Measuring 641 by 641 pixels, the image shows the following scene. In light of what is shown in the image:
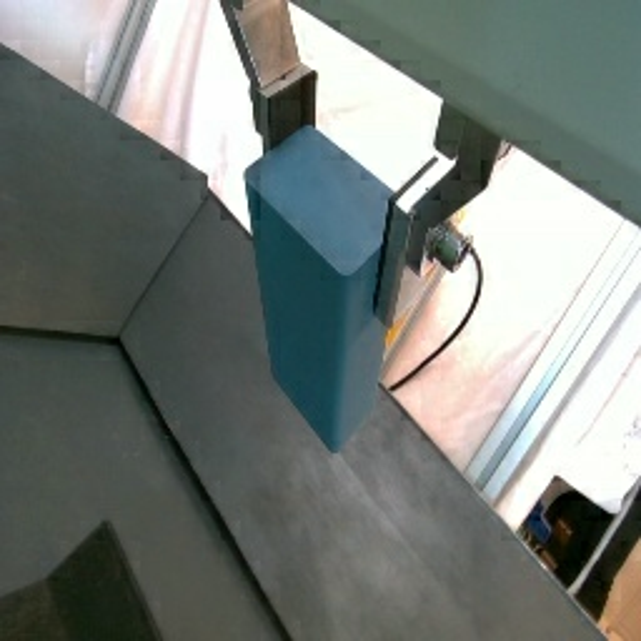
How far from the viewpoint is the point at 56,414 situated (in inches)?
13.41

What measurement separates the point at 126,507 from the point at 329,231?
0.29m

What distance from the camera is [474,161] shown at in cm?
9.1

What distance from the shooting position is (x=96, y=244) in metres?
0.44

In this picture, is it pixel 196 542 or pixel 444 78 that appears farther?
pixel 196 542

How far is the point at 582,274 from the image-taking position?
1.481 feet

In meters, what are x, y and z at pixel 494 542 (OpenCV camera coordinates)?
(0.172, 0.155, 0.367)

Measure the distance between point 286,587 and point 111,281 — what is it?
0.32 m

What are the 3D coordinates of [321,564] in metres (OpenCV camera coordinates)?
(0.008, 0.162, 0.350)

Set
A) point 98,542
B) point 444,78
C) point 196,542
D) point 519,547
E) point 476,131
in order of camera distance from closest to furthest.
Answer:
1. point 444,78
2. point 476,131
3. point 98,542
4. point 196,542
5. point 519,547

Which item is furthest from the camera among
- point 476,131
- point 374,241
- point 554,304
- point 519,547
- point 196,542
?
point 554,304

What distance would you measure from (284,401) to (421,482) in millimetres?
155

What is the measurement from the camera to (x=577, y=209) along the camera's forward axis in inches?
18.27

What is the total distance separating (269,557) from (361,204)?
0.30 metres

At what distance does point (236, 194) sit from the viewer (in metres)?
0.68

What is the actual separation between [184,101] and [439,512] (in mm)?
703

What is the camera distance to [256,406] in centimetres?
42.3

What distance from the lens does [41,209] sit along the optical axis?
39.2 centimetres

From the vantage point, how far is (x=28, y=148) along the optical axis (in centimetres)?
38.5

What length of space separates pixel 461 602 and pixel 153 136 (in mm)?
786

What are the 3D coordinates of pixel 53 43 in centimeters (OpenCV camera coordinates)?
(-54.6, -44.2, 81.8)

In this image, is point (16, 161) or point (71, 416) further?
point (16, 161)

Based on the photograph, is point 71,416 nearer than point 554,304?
Yes
